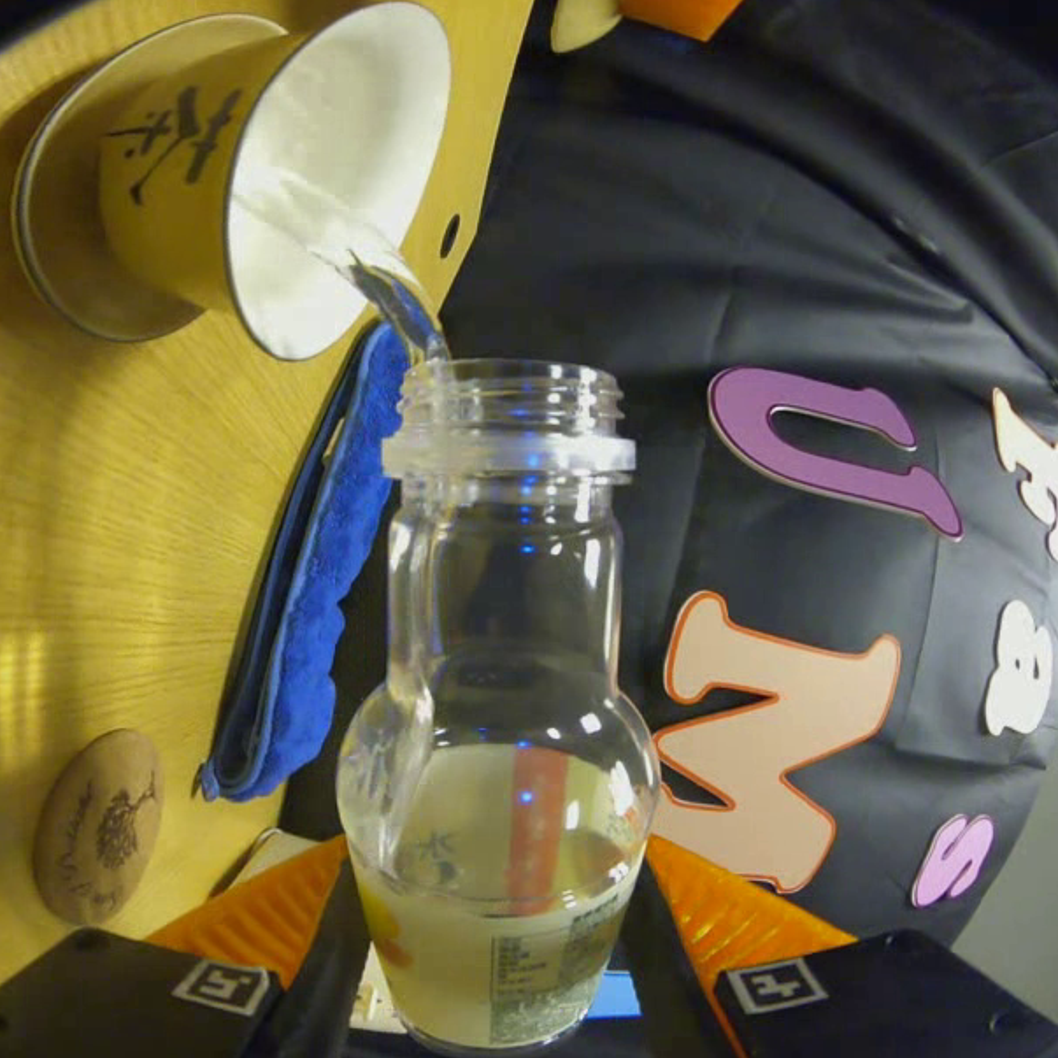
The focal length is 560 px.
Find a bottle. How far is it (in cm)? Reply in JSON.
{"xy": [499, 769], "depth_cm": 8.6}
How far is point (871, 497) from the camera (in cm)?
53.5
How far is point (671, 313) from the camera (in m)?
0.599
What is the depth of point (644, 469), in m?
0.580
